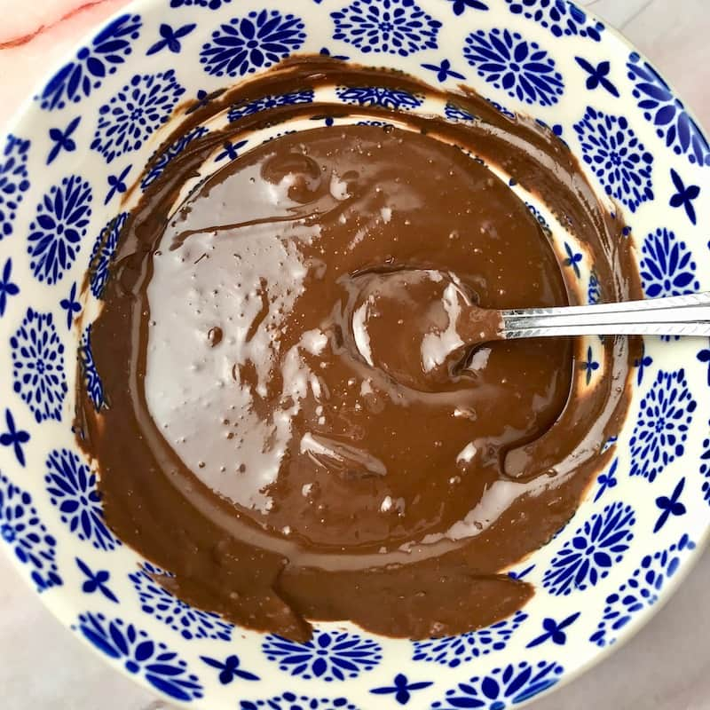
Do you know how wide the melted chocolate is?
Maybe 145mm.
